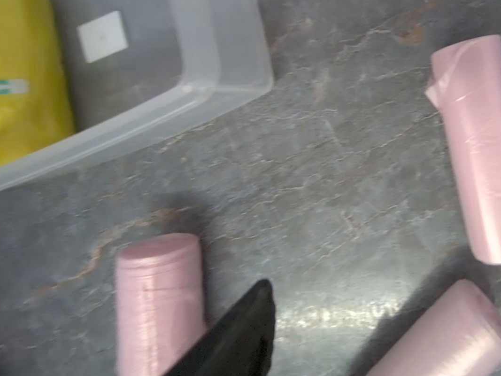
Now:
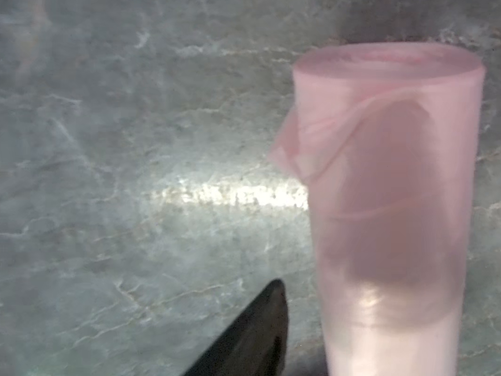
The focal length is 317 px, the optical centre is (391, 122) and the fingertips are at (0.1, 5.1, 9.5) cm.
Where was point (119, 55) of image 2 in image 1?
[353, 85]
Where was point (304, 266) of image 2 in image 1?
[438, 185]
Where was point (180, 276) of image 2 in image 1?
[374, 202]
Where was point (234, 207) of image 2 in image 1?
[401, 152]
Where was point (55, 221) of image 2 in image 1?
[318, 176]
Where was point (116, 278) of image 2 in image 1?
[342, 208]
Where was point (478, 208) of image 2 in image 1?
out of view
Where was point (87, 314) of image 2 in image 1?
[325, 237]
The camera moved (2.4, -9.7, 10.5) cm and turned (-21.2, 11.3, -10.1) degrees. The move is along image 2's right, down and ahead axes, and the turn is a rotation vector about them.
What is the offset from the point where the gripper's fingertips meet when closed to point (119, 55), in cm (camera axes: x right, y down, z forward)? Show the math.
Match in image 1: (353, 85)
Lens distortion: small
With the camera's turn undone = (353, 85) rotated by (21.2, -11.3, 10.1) degrees = (297, -64)
Disparity in x = 297 - 119 = 178 px
Pixels from centre = 297 - 391 = -94 px
Depth = (focal length · move right - pixels from centre · move ahead) / disparity = (317 · 2.4 - (-94) · 10.5) / 178 = (760.8 - (-987)) / 178 = 1747.8 / 178 = 9.8 cm
Right of the camera ≈ -8.5 cm
Down from the camera ≈ -1.9 cm
Offset = (right, down, depth) - fingertips = (-8.5, -1.9, 9.8) - (0.1, 5.1, 9.5) = (-8.6, -7.0, 0.3) cm
Would the fingertips close on that exact spot? no
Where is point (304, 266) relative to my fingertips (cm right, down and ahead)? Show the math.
Match in image 1: (438, 185)
Lens distortion: small
With the camera's turn undone = (438, 185) rotated by (21.2, -11.3, 10.1) degrees = (373, 68)
Disparity in y = 68 - 266 = -198 px
Pixels from centre = 68 - 122 = -54 px
Depth = (focal length · move down - pixels from centre · move ahead) / disparity = (317 · (-9.7) - (-54) · 10.5) / (-198) = (-3074.9 - (-567)) / (-198) = -2507.9 / (-198) = 12.7 cm
Right of the camera ≈ -3.5 cm
Down from the camera ≈ 5.4 cm
Offset = (right, down, depth) - fingertips = (-3.5, 5.4, 12.7) - (0.1, 5.1, 9.5) = (-3.6, 0.3, 3.2) cm
Would the fingertips close on that exact spot? no
